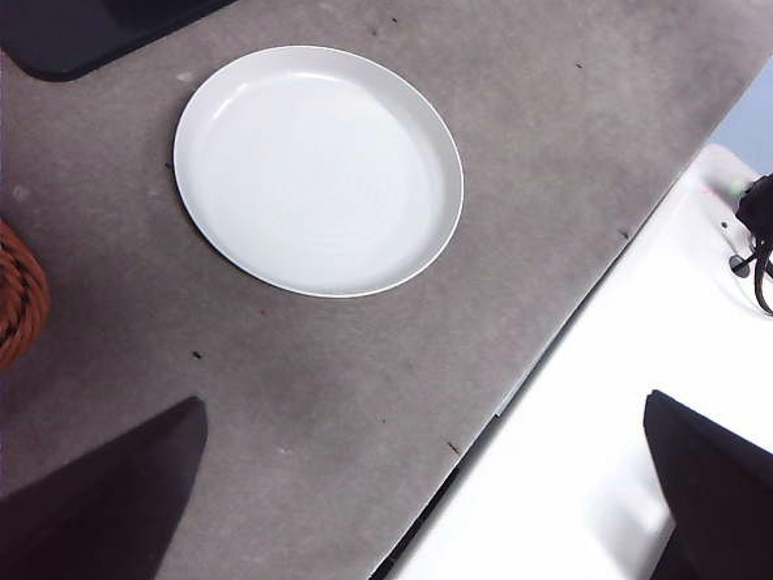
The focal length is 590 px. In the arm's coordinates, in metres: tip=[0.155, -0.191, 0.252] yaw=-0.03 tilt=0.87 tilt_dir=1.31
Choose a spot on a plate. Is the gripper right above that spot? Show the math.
Plate: at (317, 167)
Where the gripper would land: (319, 516)
Error right in the picture ≈ -0.020 m
Error up in the picture ≈ 0.215 m
Picture right, in the arm's axes = (cos(yaw), sin(yaw)) = (cos(-0.03), sin(-0.03)) = (1.000, -0.030)
Picture up, in the arm's axes = (-sin(yaw), cos(yaw)) = (0.030, 1.000)
Move = error right * picture right + error up * picture up = -0.020 * (1.000, -0.030) + 0.215 * (0.030, 1.000) = (-0.014, 0.216) m
Target = tip + move = (0.155, -0.191) + (-0.014, 0.216) = (0.141, 0.025) m
Length of the move = sqrt((-0.014)^2 + 0.216^2) = 0.216 m
Lined up (within 0.02 m)? 0.216 >= 0.02, so no
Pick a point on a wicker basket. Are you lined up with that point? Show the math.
Wicker basket: at (24, 293)
Where the gripper would land: (319, 516)
Error right in the picture ≈ -0.144 m
Error up in the picture ≈ 0.083 m
Picture right, in the arm's axes = (cos(yaw), sin(yaw)) = (cos(-0.03), sin(-0.03)) = (1.000, -0.030)
Picture up, in the arm's axes = (-sin(yaw), cos(yaw)) = (0.030, 1.000)
Move = error right * picture right + error up * picture up = -0.144 * (1.000, -0.030) + 0.083 * (0.030, 1.000) = (-0.142, 0.087) m
Target = tip + move = (0.155, -0.191) + (-0.142, 0.087) = (0.013, -0.104) m
Length of the move = sqrt((-0.142)^2 + 0.087^2) = 0.167 m
Lined up (within 0.02 m)? 0.167 >= 0.02, so no
